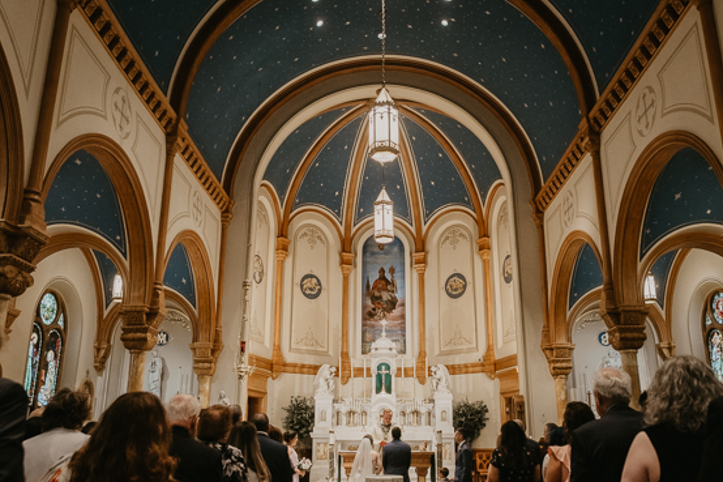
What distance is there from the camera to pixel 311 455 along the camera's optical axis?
17125 millimetres

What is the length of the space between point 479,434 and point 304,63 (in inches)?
439

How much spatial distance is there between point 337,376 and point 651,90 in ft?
43.9

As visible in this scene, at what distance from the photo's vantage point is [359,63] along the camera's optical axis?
1406 centimetres

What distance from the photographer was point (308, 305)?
19796 mm

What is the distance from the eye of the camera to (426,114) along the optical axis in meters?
17.0

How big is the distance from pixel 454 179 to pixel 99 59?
500 inches

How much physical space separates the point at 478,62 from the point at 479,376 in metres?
9.55

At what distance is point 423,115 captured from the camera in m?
17.0

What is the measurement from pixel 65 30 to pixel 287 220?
12.4 meters

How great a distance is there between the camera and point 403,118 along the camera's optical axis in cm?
1807

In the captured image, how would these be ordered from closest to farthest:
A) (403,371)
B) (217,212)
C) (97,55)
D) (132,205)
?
(97,55)
(132,205)
(217,212)
(403,371)

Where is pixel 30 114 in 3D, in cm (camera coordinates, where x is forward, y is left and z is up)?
(630, 322, 123)

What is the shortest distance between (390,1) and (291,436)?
27.3 ft

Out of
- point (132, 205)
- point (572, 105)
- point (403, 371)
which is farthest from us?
point (403, 371)

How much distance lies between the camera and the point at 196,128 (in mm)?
11557

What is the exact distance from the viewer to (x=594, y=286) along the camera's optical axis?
13590 millimetres

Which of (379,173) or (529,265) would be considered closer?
(529,265)

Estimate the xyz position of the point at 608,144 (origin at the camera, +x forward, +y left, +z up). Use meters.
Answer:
(9.63, -3.92, 1.53)

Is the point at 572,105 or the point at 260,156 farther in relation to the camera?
the point at 260,156

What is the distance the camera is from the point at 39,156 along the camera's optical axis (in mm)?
6257

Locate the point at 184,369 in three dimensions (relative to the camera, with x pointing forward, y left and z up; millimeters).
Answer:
(21514, 6048, -4401)

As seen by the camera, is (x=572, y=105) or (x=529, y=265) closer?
(x=572, y=105)
